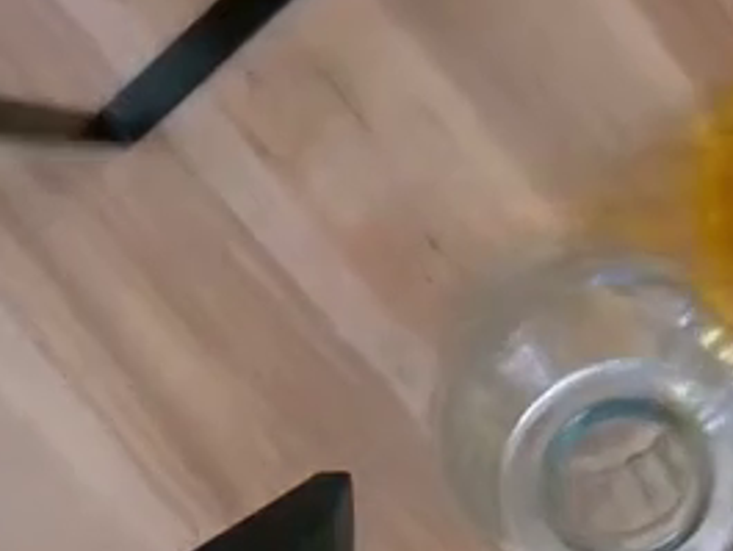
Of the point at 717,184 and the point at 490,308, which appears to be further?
the point at 490,308

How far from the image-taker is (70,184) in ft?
0.75

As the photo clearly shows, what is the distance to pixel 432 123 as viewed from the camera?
21.5 cm

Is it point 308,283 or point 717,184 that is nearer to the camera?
point 717,184

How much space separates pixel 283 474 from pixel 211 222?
6.5 centimetres

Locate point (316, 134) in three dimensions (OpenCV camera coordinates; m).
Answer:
(-0.011, -0.033, 0.219)

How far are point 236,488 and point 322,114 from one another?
0.316ft

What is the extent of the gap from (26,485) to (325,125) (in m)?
0.12

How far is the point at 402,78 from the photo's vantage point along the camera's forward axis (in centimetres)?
21.5

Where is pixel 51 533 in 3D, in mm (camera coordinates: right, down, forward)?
(-82, 68, 242)

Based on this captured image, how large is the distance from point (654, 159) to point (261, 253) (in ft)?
0.32

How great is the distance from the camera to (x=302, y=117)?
21.9 cm

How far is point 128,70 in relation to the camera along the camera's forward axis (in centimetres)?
22.4

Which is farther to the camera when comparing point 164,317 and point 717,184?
point 164,317

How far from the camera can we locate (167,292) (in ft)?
0.75

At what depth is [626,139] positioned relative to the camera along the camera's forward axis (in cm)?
20.9

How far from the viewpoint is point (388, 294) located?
8.72 inches

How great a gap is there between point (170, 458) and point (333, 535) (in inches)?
5.90

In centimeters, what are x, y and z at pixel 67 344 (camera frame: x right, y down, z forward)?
(-7.3, 1.8, 23.5)

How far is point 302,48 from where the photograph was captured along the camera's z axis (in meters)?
0.22

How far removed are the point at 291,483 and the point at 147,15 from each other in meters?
0.12
